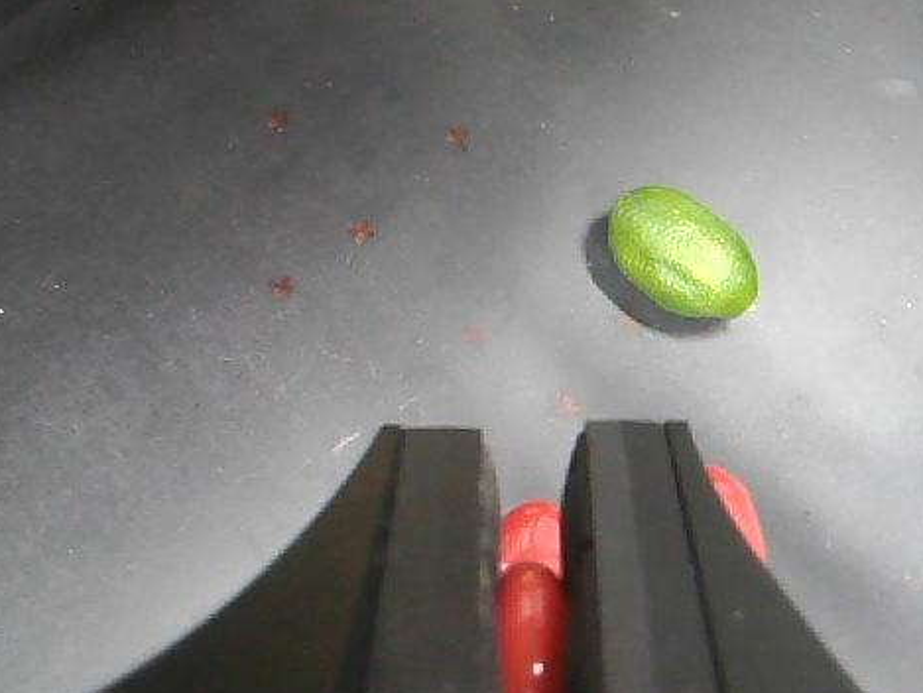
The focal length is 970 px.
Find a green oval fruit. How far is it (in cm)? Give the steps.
Location: (683, 256)
Edges: (616, 205), (748, 305)
Span in pixels = √((748 − 616)² + (305 − 205)²) = 166 px
Actual span ≈ 8.0 cm
Depth = focal length × actual span ÷ span in pixels = 970 × 8.0 ÷ 166 = 46.7 cm
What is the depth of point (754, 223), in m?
0.523
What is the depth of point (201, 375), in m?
0.468
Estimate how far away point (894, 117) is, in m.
0.551
